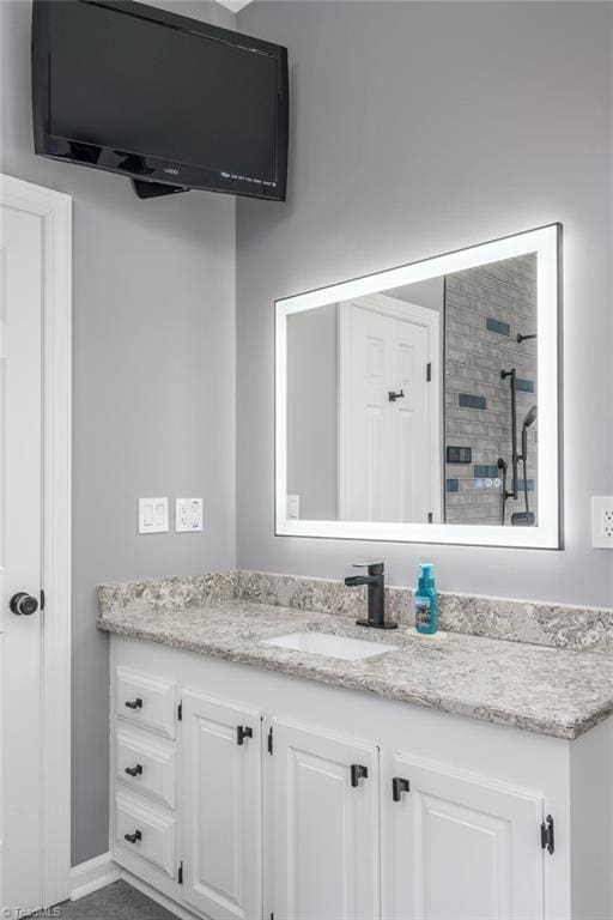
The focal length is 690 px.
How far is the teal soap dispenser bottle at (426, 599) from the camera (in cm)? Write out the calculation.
Edge pixels: (426, 563), (426, 635)
True span ≈ 19.7 cm
Apparent span = 635 - 563 = 72 px
Distance = focal length * true span / apparent span = 690 * 19.7 / 72 = 188.8 cm
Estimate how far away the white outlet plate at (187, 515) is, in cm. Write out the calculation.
Edge pixels: (189, 497), (189, 533)
True span ≈ 12.7 cm
Apparent span = 533 - 497 = 36 px
Distance = focal length * true span / apparent span = 690 * 12.7 / 36 = 243.4 cm
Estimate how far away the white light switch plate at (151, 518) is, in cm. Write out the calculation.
Edge pixels: (153, 497), (153, 534)
True span ≈ 12.5 cm
Apparent span = 534 - 497 = 37 px
Distance = focal length * true span / apparent span = 690 * 12.5 / 37 = 233.1 cm
